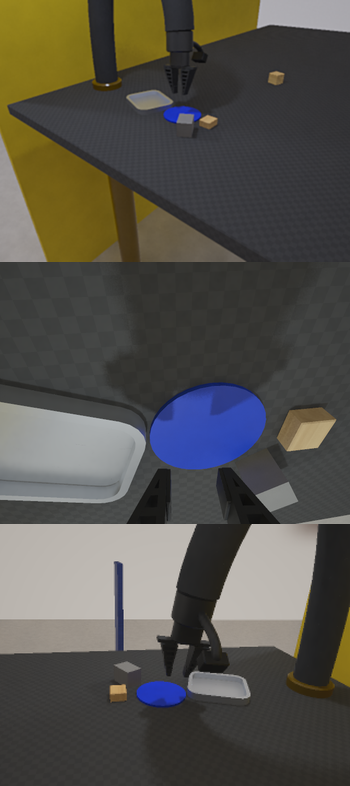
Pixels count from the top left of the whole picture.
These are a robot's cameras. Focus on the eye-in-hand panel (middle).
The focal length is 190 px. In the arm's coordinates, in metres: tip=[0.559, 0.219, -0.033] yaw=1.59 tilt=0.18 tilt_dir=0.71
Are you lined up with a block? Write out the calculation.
Block: at (266, 480)
Going straight down, the gripper lands at: (181, 422)
Error right in the picture ≈ 0.068 m
Error up in the picture ≈ -0.055 m
Picture right, in the arm's axes = (cos(yaw), sin(yaw)) = (cos(1.59), sin(1.59)) = (-0.019, 1.000)
Picture up, in the arm's axes = (-sin(yaw), cos(yaw)) = (-1.000, -0.019)
Move = error right × picture right + error up × picture up = 0.068 × (-0.019, 1.000) + (-0.055) × (-1.000, -0.019) = (0.054, 0.069) m
Goal = tip + move = (0.559, 0.219) + (0.054, 0.069) = (0.613, 0.288) m
Distance to move = √(0.054² + 0.069²) = 0.088 m
Lined up (within 0.02 m)? 0.088 ≥ 0.02, so no
